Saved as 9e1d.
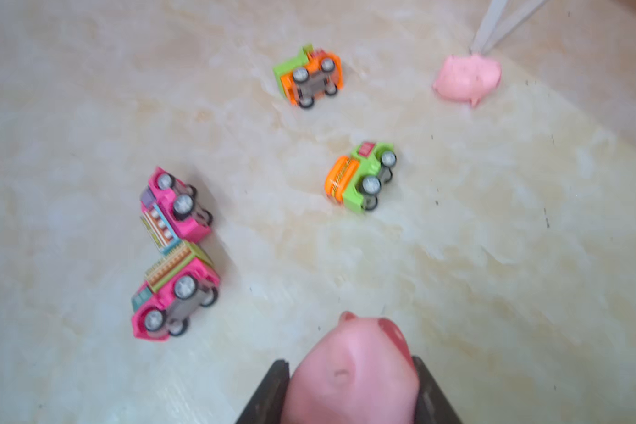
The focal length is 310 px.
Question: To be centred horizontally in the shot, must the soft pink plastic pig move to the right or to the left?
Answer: left

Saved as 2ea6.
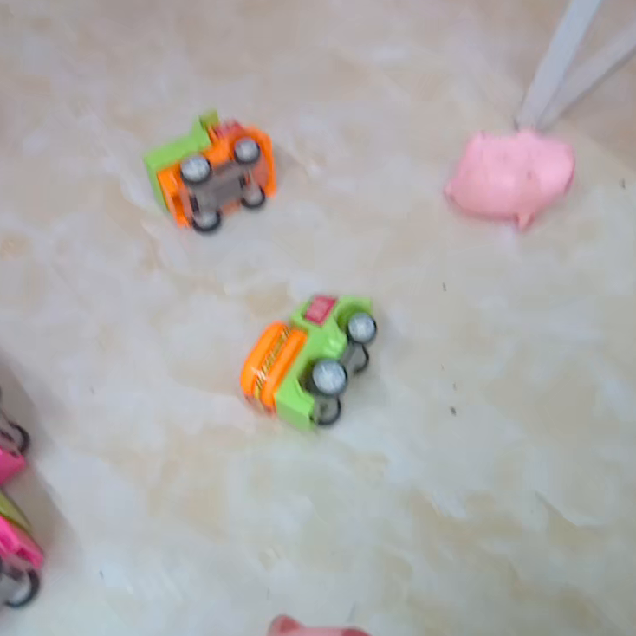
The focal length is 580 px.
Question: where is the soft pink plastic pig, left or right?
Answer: right

